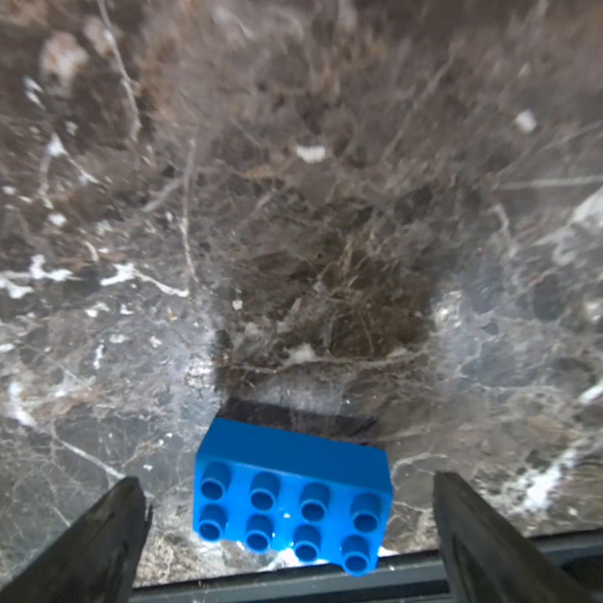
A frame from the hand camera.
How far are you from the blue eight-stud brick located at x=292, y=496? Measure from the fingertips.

1.6 cm

